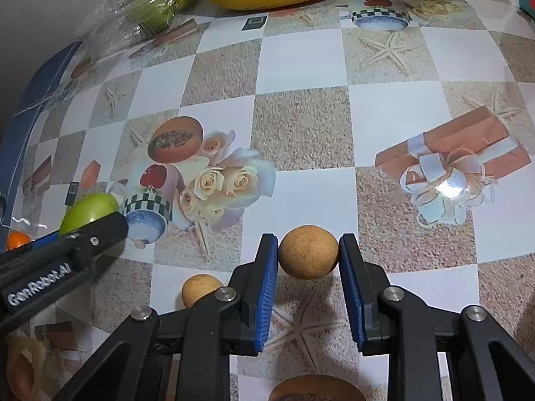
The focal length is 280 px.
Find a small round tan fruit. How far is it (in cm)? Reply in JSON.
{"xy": [309, 251], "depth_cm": 10.9}
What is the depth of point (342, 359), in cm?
11.9
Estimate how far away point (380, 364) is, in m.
0.11
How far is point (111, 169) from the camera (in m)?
0.20
